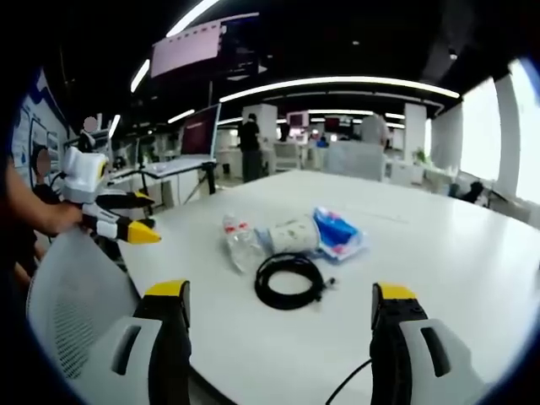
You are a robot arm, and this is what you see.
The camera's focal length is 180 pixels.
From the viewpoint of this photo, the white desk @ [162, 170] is 58.5 cm away.
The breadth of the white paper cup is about 8.3 cm.
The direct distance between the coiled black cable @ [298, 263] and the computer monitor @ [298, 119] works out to 352.7 cm.
